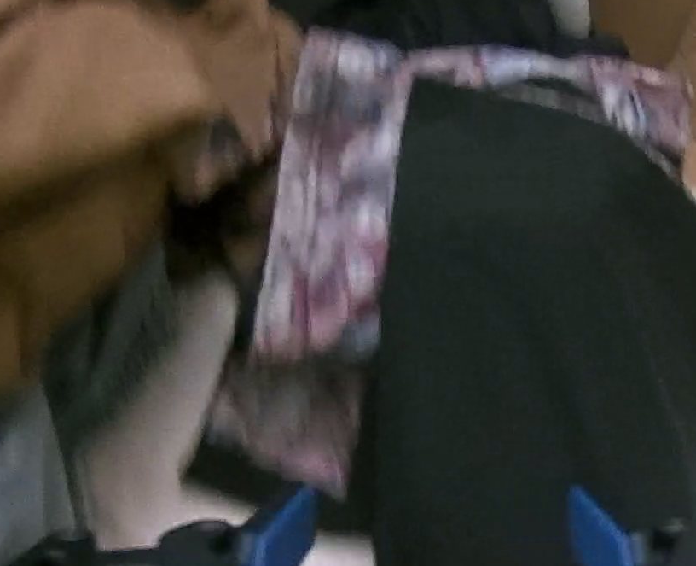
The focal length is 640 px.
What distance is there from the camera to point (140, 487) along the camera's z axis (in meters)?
0.265

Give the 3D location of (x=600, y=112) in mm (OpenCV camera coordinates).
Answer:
(138, -99, 331)

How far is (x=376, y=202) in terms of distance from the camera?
0.868 feet

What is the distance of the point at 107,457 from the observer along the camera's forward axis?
27.3 centimetres

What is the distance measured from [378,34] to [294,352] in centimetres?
26.8

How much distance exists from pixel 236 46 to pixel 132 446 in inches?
9.60

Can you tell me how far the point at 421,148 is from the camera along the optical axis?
281mm

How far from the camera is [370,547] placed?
245 mm

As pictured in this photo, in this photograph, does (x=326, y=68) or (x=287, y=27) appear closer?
(x=326, y=68)

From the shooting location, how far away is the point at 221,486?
257mm

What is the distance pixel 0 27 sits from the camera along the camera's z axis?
15.0 centimetres

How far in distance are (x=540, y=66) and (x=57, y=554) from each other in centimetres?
32.9

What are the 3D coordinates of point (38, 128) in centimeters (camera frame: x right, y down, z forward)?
(-8.1, -4.1, 15.0)

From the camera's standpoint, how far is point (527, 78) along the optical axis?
325mm

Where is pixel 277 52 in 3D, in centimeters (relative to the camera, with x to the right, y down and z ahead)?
(-4.8, -14.5, 38.4)

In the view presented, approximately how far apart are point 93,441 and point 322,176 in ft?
0.525

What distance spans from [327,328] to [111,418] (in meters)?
0.122

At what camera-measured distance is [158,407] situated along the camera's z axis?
291 mm

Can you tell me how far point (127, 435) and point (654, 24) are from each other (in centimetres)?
59.7

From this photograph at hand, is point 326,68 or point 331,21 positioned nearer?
point 326,68
